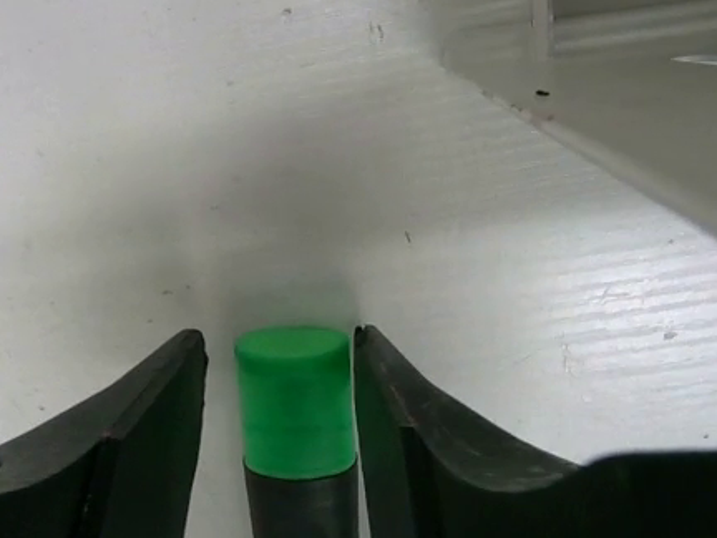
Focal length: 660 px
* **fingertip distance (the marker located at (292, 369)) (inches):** 0.3
